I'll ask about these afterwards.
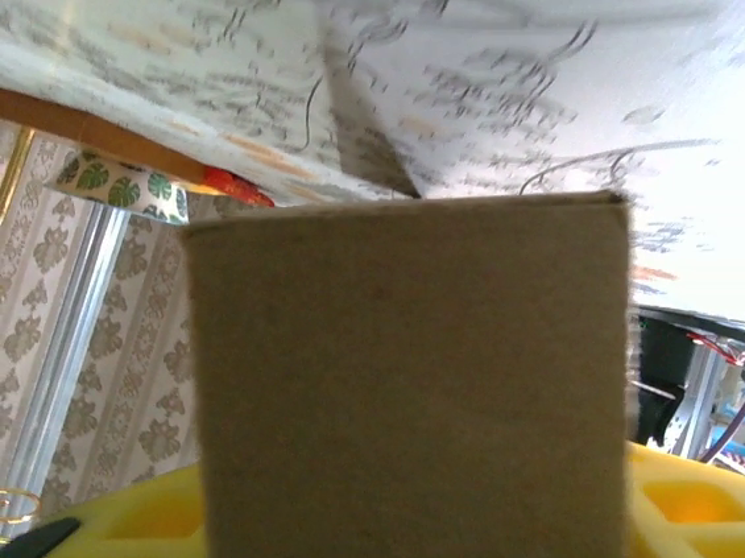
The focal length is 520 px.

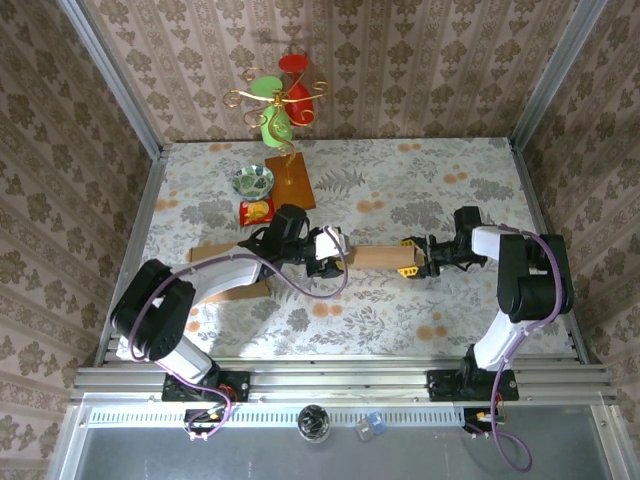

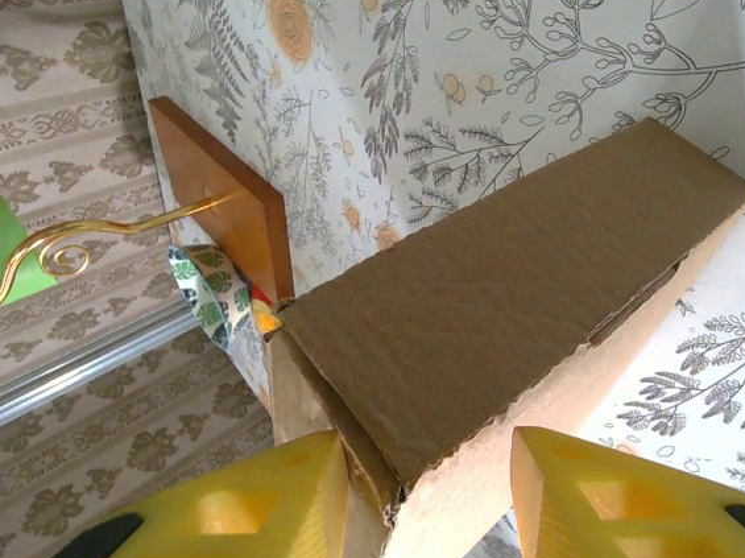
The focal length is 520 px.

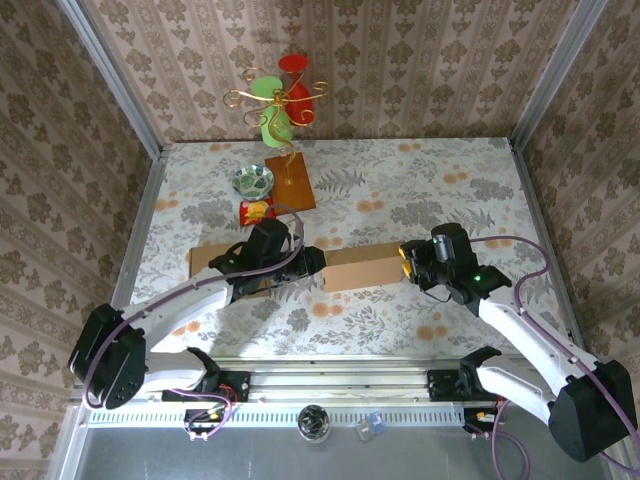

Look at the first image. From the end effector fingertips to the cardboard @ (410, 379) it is 46 mm.
